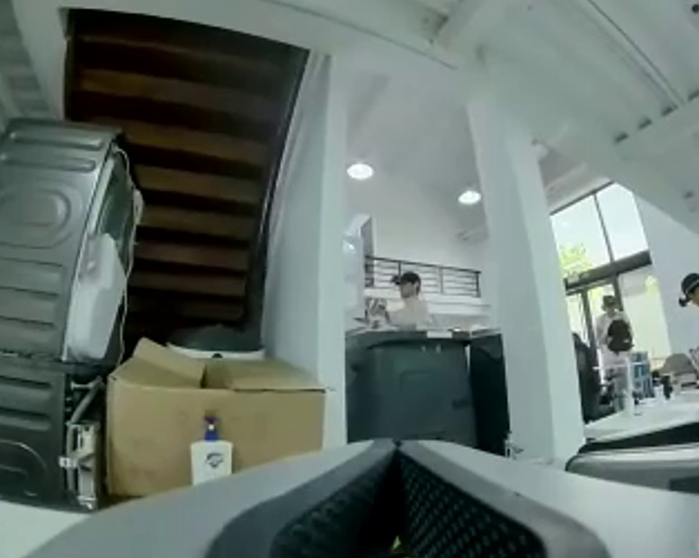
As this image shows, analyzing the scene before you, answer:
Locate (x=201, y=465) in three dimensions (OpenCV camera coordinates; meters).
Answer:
(-0.325, 0.399, 0.650)

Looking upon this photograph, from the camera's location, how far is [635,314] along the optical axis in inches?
194.01

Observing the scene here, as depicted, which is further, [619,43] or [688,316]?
[688,316]

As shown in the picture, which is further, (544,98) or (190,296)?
(190,296)

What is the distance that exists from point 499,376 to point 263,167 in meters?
1.806

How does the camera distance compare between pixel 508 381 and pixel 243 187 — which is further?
pixel 243 187

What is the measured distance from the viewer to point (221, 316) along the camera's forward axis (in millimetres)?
2735

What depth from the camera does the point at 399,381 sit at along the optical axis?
1273 millimetres

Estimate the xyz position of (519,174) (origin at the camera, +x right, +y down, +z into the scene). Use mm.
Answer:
(797, -502, 1429)

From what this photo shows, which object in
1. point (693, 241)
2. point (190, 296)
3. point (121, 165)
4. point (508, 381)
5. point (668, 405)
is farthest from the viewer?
point (693, 241)

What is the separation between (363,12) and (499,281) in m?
1.444

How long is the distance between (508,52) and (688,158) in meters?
2.461

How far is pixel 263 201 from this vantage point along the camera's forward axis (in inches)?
84.12

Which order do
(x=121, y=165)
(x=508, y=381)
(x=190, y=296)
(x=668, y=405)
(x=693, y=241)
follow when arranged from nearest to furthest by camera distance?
(x=121, y=165) → (x=508, y=381) → (x=668, y=405) → (x=190, y=296) → (x=693, y=241)

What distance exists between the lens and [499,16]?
1.304 m

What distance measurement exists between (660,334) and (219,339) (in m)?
6.740

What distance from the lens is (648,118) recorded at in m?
1.918

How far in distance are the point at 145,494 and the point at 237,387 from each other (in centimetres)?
34.2

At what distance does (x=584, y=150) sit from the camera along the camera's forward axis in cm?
209.3

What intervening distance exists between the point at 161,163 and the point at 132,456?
181.7 cm

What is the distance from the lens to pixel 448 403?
131.6cm

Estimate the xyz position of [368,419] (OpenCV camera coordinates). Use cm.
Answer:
(6.8, 55.3, 126.3)

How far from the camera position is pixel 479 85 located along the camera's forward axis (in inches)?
64.35
